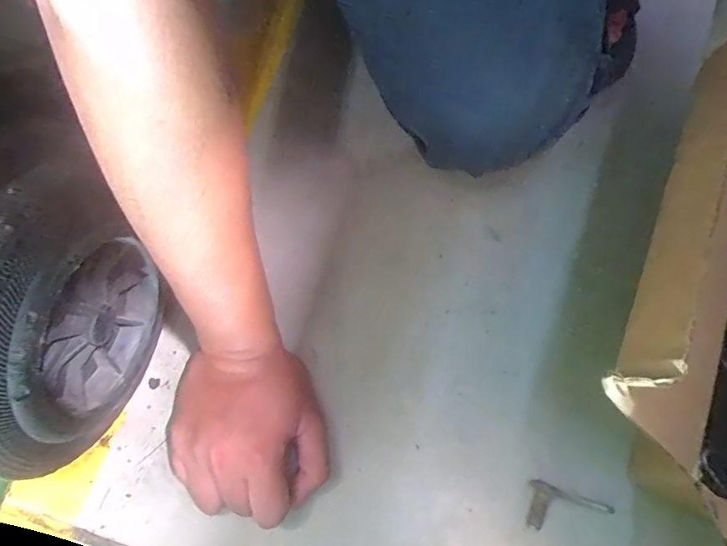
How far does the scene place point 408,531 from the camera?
1.112 feet

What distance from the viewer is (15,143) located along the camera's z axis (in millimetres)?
464

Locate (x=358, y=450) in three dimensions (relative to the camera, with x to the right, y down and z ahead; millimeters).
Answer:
(-4, 127, 357)

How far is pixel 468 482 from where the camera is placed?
0.355 m

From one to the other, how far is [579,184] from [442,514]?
306 mm

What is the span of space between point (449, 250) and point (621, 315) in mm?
140

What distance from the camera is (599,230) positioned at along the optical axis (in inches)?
17.38

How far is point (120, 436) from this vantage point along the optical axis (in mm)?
350

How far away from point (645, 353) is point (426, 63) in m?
0.253

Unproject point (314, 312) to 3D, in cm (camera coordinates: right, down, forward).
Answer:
(-3.9, 3.1, 39.3)

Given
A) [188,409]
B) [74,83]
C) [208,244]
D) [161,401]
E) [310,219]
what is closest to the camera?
[74,83]

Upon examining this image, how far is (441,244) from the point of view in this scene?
0.431m

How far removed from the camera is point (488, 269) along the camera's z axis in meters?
0.427

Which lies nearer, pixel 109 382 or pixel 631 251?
pixel 109 382

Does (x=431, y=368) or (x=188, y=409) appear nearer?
(x=188, y=409)

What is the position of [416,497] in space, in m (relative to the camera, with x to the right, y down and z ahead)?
(0.037, 0.156, 0.349)

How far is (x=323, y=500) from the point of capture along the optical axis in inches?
13.42

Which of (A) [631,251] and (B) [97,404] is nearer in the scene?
(B) [97,404]

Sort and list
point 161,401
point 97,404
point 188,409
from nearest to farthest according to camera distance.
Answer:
point 97,404 < point 188,409 < point 161,401

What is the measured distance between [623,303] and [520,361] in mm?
95

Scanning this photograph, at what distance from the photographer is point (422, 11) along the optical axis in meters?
0.365

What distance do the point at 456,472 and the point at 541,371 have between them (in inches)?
3.96

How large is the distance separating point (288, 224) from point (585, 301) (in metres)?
0.248
